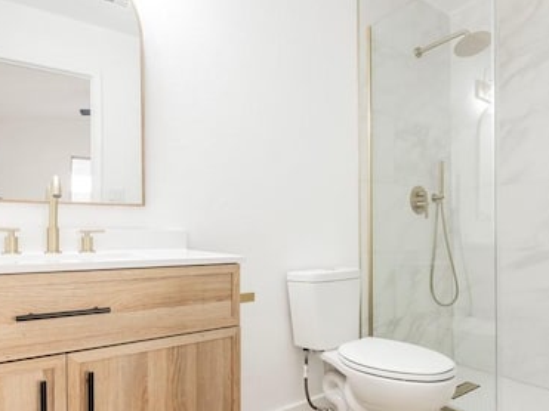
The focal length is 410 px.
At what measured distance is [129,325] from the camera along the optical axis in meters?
1.01

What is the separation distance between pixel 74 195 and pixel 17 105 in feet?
1.07

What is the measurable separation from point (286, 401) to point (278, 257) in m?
0.68

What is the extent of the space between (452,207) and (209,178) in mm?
1169

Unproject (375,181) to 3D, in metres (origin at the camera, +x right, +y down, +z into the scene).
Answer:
(0.53, -0.12, 2.17)

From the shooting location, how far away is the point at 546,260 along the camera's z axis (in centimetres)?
204

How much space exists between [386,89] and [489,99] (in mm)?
517

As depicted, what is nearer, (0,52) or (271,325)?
(0,52)

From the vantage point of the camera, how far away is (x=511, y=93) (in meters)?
2.26

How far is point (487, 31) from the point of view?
6.00 feet

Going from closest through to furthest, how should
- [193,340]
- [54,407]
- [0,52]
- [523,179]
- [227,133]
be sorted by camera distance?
[54,407] → [193,340] → [0,52] → [227,133] → [523,179]

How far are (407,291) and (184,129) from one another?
1337 millimetres

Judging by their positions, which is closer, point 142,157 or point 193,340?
point 193,340

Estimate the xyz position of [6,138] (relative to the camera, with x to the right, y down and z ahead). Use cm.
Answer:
(-85, -21, 135)

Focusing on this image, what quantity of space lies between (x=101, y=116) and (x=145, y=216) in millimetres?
378

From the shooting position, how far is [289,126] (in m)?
1.94

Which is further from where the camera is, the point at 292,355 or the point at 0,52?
the point at 292,355

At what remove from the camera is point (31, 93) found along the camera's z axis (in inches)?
55.1

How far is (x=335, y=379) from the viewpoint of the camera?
1.83m

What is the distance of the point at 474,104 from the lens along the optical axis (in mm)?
1921

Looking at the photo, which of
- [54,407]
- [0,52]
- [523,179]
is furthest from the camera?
[523,179]

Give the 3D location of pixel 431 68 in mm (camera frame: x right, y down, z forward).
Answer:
(785, -673, 2093)

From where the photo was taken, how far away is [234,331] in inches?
46.7
